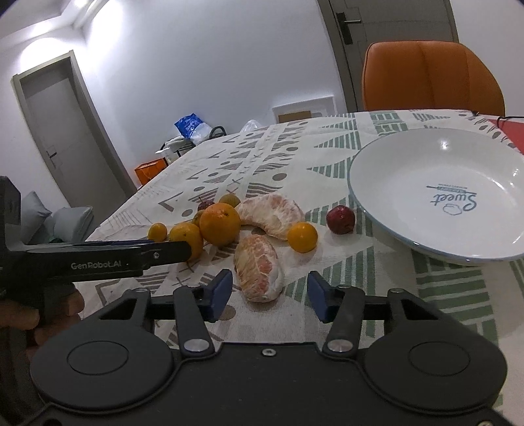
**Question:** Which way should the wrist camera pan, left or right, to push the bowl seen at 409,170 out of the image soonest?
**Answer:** left

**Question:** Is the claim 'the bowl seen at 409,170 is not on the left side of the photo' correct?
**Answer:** yes

